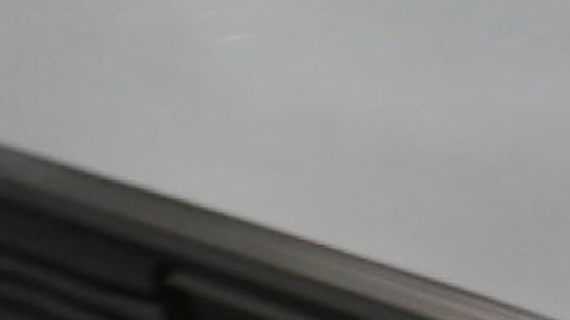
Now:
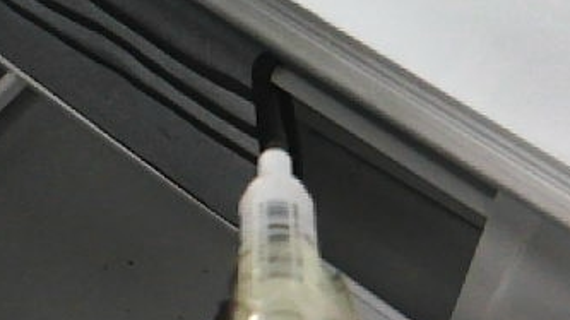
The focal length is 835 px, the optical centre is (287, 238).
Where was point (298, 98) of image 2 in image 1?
[192, 294]
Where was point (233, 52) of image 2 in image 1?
[132, 263]
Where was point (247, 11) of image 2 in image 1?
[134, 212]
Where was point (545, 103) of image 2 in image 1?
[367, 227]
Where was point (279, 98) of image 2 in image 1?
[178, 297]
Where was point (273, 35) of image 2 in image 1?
[157, 226]
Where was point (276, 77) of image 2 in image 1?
[169, 281]
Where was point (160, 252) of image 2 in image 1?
out of view
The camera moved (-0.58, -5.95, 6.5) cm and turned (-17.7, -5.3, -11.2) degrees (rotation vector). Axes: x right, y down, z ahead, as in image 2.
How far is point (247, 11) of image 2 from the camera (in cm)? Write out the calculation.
Match in image 1: (134, 212)
Lens distortion: small
With the camera's turn undone = (134, 212) rotated by (17.7, 5.3, 11.2) degrees = (240, -78)
Shift in y = -78 - 11 = -89 px
Pixels from centre = -78 - 238 = -316 px
Depth = (focal length × move down - pixels from centre × move ahead) / shift = (835 × (-5.95) - (-316) × 6.5) / (-89) = (-4968.25 - (-2054)) / (-89) = -2914.25 / (-89) = 32.7 cm
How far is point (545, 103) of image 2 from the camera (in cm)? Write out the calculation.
Match in image 1: (367, 227)
Lens distortion: small
With the camera's turn undone = (367, 227) rotated by (17.7, 5.3, 11.2) degrees = (479, -16)
Shift in y = -16 - 103 = -119 px
Pixels from centre = -16 - 238 = -254 px
Depth = (focal length × move down - pixels from centre × move ahead) / shift = (835 × (-5.95) - (-254) × 6.5) / (-119) = (-4968.25 - (-1651)) / (-119) = -3317.25 / (-119) = 27.9 cm
